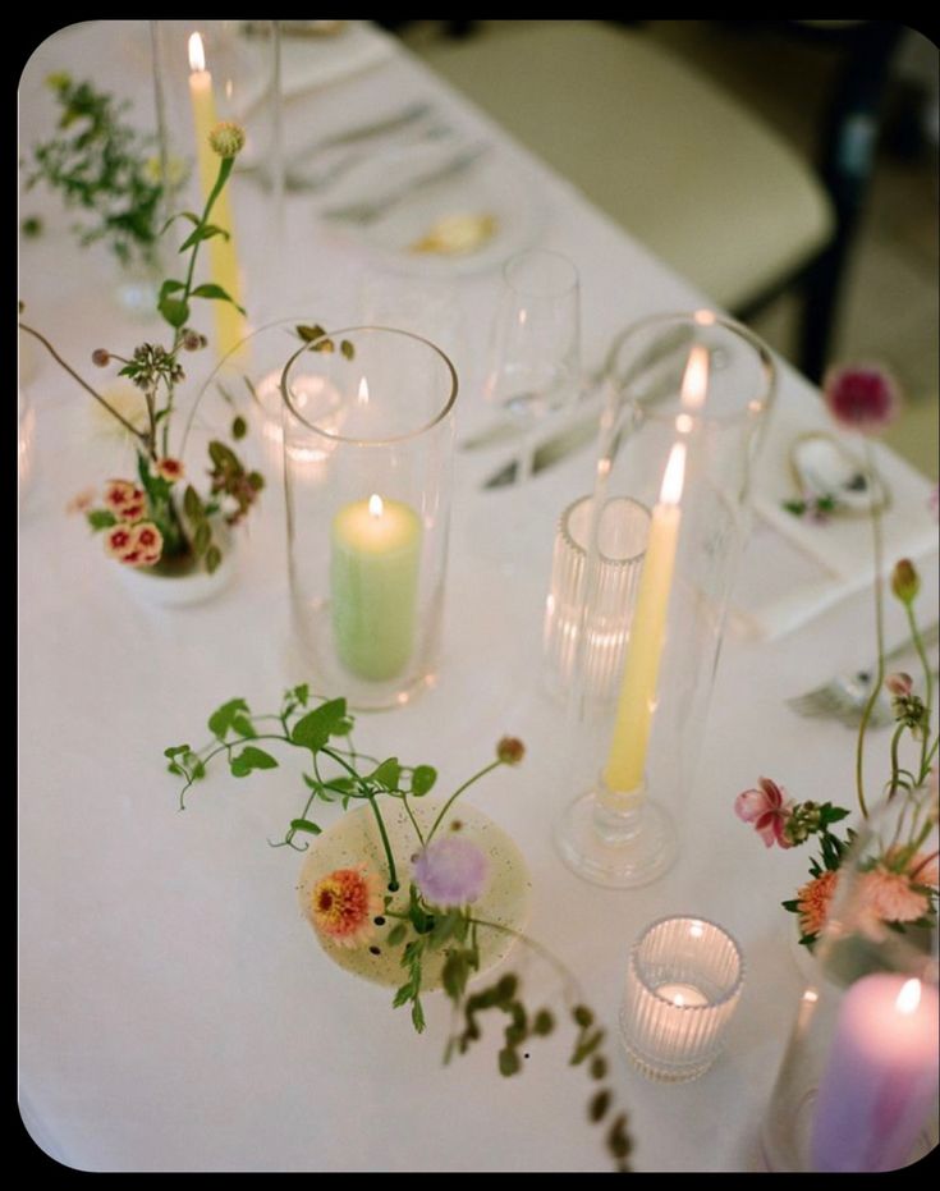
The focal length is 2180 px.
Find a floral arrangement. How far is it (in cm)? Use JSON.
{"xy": [425, 896], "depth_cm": 116.0}
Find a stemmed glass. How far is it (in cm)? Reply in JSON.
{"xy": [535, 343], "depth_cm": 141.9}
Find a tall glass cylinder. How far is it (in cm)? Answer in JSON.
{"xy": [679, 582], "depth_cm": 130.6}
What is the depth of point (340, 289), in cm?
162.4
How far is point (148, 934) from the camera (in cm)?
124.7
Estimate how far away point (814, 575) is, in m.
1.431
